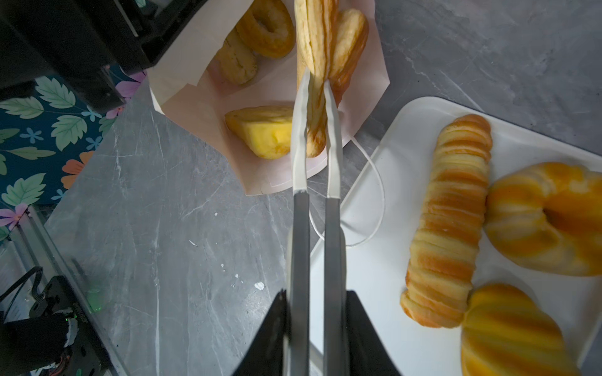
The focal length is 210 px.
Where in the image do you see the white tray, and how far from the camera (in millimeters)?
(374, 280), 226 millimeters

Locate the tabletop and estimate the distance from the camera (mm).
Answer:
(163,227), 338 mm

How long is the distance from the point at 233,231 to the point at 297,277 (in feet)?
0.793

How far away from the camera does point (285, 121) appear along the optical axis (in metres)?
0.210

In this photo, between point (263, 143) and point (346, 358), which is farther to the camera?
point (263, 143)

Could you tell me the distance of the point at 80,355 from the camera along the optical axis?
0.302 metres

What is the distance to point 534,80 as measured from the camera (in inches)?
9.42

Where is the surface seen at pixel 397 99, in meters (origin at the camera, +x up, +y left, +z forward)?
(0.102, -0.109, 0.281)

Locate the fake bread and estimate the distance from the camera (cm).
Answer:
(450, 221), 19.5 cm

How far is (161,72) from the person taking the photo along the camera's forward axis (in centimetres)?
13.6

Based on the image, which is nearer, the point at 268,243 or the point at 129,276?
the point at 268,243

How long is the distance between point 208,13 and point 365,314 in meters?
0.184

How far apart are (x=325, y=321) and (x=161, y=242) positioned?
0.355 meters

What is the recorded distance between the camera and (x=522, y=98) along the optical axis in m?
0.238

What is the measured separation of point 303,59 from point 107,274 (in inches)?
17.70

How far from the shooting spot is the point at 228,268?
284 mm

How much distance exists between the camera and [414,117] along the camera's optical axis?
264mm

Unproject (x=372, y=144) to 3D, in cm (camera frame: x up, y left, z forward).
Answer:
(4.5, -7.4, 27.4)

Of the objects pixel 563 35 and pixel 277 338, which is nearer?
pixel 277 338

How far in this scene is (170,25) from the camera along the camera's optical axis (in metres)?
0.124
